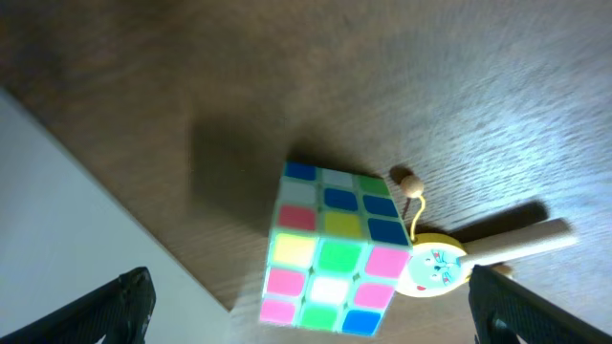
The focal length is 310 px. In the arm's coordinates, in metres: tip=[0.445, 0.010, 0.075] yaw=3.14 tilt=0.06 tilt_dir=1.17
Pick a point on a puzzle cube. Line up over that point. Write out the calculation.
Puzzle cube: at (338, 248)
Spot straight below the gripper: (305, 221)
Gap right in the picture ≈ 0.013 m
Gap up in the picture ≈ -0.008 m
Picture right, in the arm's axes = (cos(yaw), sin(yaw)) = (cos(3.14), sin(3.14)) = (-1.000, 0.002)
Picture up, in the arm's axes = (-sin(yaw), cos(yaw)) = (-0.002, -1.000)
Move = gap right × picture right + gap up × picture up = 0.013 × (-1.000, 0.002) + (-0.008) × (-0.002, -1.000) = (-0.013, 0.008) m
New position = tip + move = (0.445, 0.010) + (-0.013, 0.008) = (0.432, 0.018) m
Length of the move = √((-0.013)² + 0.008²) = 0.015 m
Already lined up (within 0.02 m)? 0.015 < 0.02, so yes
